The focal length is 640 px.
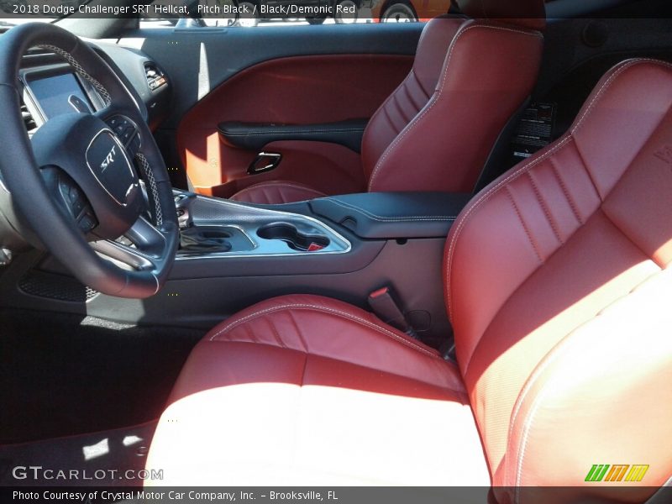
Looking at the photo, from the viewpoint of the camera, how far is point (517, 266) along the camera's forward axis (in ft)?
3.57

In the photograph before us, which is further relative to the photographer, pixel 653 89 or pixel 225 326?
pixel 225 326

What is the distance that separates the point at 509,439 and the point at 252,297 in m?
0.69

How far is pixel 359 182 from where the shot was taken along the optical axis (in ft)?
7.63

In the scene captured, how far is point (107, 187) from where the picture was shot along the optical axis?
37.7 inches

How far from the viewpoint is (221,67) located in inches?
90.4

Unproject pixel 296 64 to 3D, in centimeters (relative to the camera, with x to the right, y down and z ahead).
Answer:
(-14, -68, 230)

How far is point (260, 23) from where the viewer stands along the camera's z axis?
2328mm

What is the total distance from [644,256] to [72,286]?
1.09 meters

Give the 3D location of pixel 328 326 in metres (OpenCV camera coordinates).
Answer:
(-0.01, 0.15, 1.25)

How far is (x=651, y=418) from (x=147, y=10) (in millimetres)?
2097

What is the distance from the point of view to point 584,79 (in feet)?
6.26

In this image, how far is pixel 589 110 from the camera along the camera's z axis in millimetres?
1115

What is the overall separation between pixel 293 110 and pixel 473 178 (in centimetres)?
91

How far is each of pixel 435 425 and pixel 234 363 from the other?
364 millimetres

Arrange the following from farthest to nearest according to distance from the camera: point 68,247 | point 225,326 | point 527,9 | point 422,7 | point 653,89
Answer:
point 422,7
point 527,9
point 225,326
point 653,89
point 68,247

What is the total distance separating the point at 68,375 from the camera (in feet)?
4.60

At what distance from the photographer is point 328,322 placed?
1255 mm

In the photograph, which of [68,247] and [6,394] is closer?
[68,247]

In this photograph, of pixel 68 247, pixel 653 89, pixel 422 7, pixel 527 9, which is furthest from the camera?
pixel 422 7

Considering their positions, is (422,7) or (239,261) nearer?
(239,261)

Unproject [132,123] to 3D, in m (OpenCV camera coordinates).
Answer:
(-0.36, -0.23, 1.13)

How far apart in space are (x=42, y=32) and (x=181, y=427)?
0.62 m
